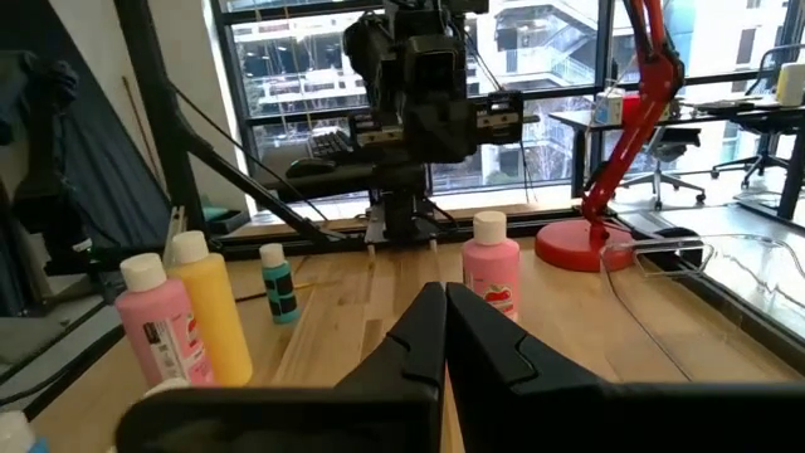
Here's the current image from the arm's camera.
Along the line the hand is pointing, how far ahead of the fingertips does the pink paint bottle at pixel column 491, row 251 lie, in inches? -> 8.6 in
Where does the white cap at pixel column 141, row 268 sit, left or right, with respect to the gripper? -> left
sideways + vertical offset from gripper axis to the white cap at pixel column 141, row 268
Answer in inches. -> left: 8.7 in / down: 3.4 in
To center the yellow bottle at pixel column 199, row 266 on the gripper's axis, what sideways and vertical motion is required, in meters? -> left: 0.201 m / down: 0.106 m
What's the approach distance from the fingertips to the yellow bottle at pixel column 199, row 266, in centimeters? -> 23.4 cm
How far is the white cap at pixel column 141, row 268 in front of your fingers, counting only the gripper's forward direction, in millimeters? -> 188 mm
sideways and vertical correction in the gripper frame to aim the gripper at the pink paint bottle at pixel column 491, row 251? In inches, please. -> right: 2.2 in / down: 3.3 in
